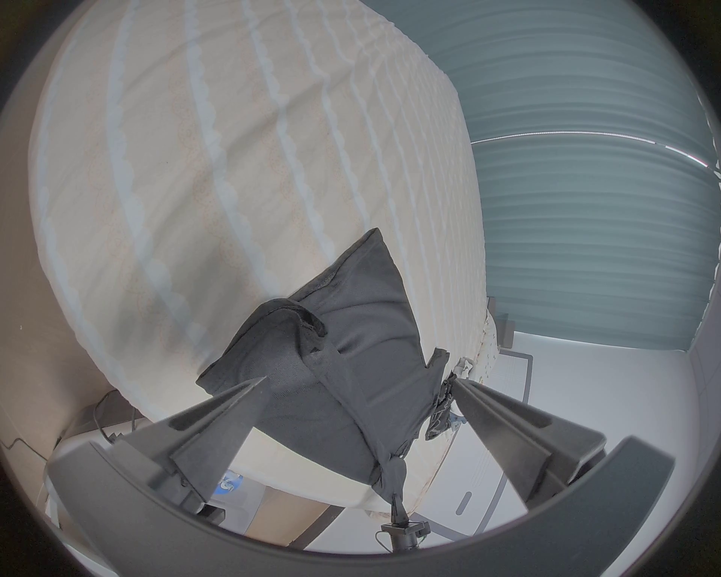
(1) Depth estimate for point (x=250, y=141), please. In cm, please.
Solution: 13.5 centimetres
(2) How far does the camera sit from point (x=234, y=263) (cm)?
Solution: 14.6 centimetres
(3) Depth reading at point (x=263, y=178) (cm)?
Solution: 15.4 centimetres
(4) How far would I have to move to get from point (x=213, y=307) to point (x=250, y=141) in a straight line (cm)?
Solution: 15.0 centimetres
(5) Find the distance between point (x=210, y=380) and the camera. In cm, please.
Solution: 12.5 centimetres
